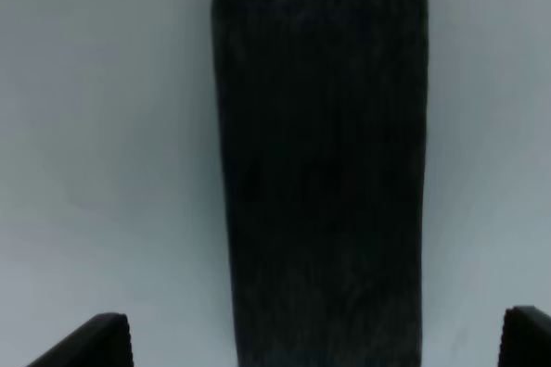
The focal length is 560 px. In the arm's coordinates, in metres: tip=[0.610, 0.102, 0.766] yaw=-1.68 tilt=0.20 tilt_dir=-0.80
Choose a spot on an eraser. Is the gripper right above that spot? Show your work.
Eraser: pixel (320, 178)
Spot straight below the gripper: (301, 278)
Gap right in the image ≈ 0.005 m
Gap up in the image ≈ 0.028 m
Image right, in the arm's axes = (cos(yaw), sin(yaw)) = (cos(-1.68), sin(-1.68)) = (-0.109, -0.994)
Image up, in the arm's axes = (-sin(yaw), cos(yaw)) = (0.994, -0.109)
Move = gap right × image right + gap up × image up = 0.005 × (-0.109, -0.994) + 0.028 × (0.994, -0.109) = (0.027, -0.008) m
New position = tip + move = (0.610, 0.102) + (0.027, -0.008) = (0.637, 0.094) m
Length of the move = √(0.027² + (-0.008)²) = 0.028 m
Lined up (within 0.02 m)? 0.028 ≥ 0.02, so no
